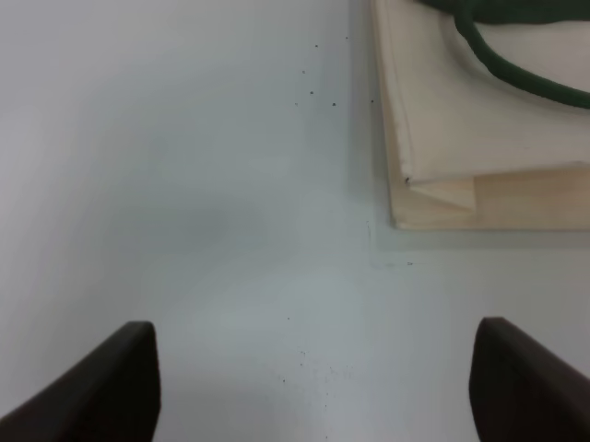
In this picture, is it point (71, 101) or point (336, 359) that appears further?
point (71, 101)

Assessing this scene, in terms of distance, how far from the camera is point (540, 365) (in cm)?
9.8

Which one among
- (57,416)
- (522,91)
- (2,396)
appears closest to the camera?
(57,416)

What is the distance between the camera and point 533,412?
0.314 feet

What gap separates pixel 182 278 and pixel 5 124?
0.217 metres

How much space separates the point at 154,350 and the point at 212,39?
1.498 feet

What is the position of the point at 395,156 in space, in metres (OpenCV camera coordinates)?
(0.069, -0.050, 0.405)

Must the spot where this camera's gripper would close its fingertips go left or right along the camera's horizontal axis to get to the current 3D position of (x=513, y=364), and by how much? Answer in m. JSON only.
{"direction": "right", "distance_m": 0.035}

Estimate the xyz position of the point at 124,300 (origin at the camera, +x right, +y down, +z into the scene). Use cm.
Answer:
(-12.2, 5.3, 39.0)

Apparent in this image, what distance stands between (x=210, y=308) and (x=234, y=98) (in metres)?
0.197

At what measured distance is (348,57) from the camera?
0.514 meters

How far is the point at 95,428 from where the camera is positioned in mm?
90

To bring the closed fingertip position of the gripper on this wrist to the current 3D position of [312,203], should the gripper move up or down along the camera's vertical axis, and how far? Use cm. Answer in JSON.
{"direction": "up", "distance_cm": 4.6}

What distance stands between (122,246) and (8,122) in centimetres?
16.6

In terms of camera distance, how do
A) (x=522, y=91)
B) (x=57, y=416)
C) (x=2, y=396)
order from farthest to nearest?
(x=522, y=91) → (x=2, y=396) → (x=57, y=416)

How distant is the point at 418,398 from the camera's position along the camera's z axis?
1.173 feet

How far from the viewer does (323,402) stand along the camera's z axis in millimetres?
356

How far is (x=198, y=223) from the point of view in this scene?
1.389 feet

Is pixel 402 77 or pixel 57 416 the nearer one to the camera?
pixel 57 416

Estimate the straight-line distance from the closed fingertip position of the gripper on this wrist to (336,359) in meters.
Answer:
0.254

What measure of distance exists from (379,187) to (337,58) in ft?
0.477

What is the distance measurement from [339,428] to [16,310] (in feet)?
0.759

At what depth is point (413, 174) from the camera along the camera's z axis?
37.7 cm

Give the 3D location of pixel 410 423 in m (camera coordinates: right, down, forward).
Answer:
(0.069, 0.123, 0.350)

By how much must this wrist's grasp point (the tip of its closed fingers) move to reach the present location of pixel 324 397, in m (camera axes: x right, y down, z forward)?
(0.012, 0.080, 0.234)

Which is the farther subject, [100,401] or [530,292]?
[530,292]

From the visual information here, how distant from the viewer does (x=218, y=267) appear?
404 millimetres
